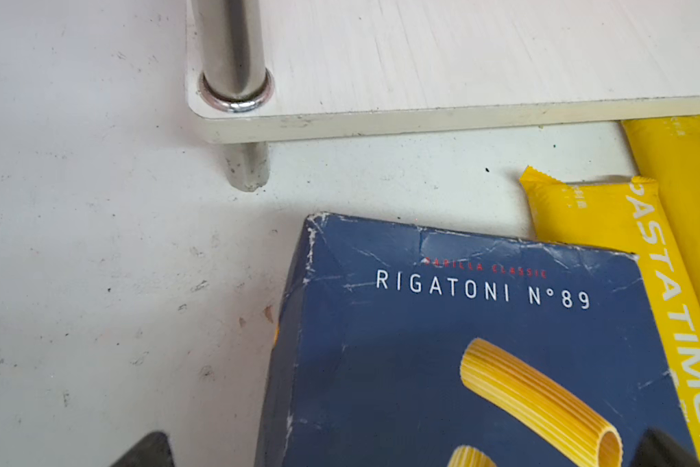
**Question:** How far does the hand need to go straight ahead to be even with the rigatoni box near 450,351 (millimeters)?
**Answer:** 61 millimeters.

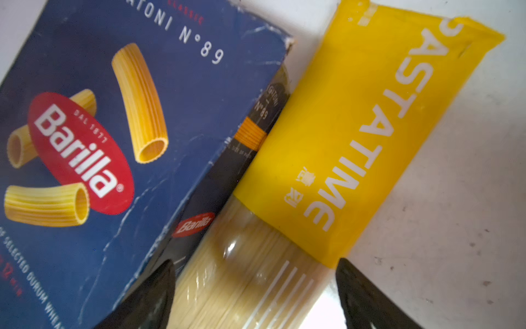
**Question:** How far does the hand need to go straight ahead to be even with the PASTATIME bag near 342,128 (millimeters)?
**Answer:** 37 millimeters.

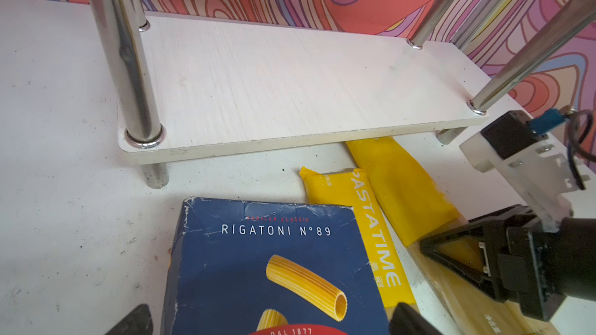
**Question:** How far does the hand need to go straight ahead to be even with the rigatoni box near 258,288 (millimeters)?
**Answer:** 51 millimeters.

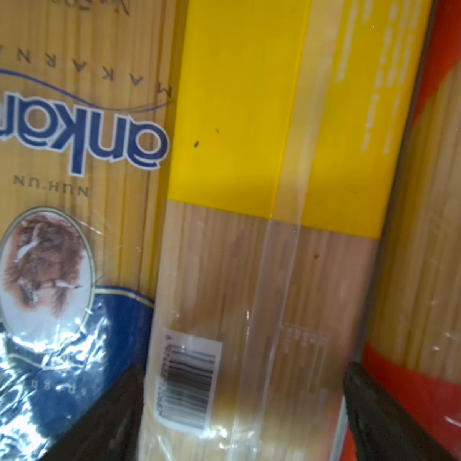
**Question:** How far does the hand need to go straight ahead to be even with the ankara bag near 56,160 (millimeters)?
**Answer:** 38 millimeters.

